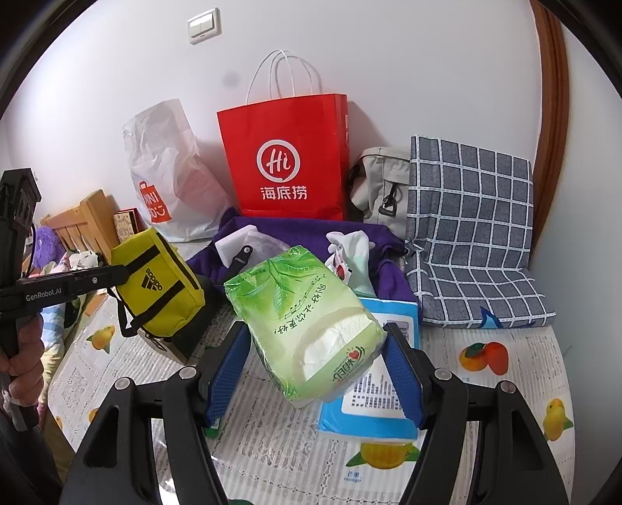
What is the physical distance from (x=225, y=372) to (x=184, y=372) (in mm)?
16

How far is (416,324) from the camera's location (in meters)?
0.242

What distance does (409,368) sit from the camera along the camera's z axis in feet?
0.257

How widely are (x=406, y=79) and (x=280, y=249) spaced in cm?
43.2

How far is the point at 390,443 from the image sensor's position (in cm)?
17.9

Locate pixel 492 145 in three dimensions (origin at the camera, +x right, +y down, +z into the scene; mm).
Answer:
(397, -268, 383)

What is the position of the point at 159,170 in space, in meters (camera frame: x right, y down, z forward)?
(-0.306, -0.183, 0.368)

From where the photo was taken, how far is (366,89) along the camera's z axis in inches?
15.24

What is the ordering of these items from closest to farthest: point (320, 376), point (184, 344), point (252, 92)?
point (320, 376) < point (184, 344) < point (252, 92)

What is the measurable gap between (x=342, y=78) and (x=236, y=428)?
0.606 metres

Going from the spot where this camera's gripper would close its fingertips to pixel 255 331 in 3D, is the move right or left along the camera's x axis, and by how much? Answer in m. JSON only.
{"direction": "left", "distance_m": 0.030}

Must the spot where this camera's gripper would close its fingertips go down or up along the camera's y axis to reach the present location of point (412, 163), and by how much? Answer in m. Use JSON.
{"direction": "up", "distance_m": 0.192}

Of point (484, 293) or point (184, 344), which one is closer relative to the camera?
point (184, 344)

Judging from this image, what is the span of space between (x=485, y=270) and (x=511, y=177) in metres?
0.180

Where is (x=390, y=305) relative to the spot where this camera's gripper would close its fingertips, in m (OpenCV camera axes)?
(0.083, 0.010, 0.133)

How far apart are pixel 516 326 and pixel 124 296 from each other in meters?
0.496

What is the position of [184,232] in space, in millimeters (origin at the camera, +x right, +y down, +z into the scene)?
(-296, -72, 474)

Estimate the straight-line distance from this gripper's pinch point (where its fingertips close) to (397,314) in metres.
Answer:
0.152

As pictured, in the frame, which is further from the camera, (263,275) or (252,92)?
(252,92)

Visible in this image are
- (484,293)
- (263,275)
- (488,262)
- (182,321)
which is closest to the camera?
(263,275)

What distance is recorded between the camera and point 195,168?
426 millimetres

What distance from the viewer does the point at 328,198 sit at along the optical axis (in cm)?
43.8

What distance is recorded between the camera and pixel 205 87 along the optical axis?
0.419m

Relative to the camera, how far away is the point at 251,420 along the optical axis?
222mm

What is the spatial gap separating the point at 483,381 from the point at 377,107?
51.5 cm

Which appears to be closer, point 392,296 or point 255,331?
point 255,331

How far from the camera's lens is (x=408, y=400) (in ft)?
0.238
